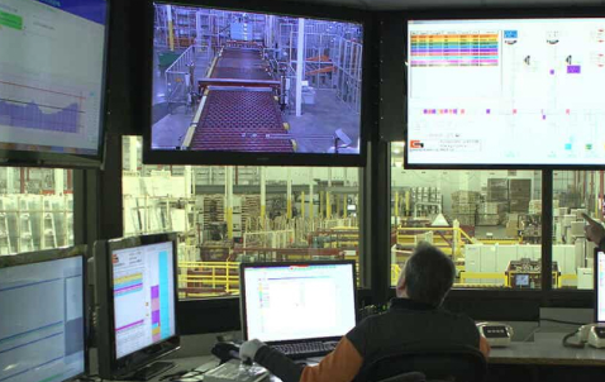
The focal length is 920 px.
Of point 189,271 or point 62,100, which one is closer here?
point 62,100

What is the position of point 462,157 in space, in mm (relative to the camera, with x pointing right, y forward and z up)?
(809, 4646, 168)

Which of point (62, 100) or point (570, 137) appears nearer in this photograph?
point (62, 100)

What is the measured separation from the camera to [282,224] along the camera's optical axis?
4751 mm

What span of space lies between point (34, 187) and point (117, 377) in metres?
1.10

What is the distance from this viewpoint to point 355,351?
3016 millimetres

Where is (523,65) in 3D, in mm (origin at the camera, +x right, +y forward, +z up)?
(1105, 4625, 628)

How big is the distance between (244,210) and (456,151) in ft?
3.67

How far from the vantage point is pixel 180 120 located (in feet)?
13.9

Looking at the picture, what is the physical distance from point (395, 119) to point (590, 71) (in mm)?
993

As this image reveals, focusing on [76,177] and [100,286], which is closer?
[100,286]

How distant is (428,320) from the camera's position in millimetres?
3022

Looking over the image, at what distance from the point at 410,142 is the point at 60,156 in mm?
1869

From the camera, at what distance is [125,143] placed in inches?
171

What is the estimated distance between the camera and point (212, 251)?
4.62 meters

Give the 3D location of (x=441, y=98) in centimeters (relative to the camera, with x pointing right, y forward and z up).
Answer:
(70, 466, 47)

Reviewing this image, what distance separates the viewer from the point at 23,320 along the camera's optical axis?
2515mm

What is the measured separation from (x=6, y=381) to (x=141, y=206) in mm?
2067

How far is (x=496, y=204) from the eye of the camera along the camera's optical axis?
486cm

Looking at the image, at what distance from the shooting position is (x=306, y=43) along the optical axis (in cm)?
446

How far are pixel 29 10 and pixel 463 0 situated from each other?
7.17 feet
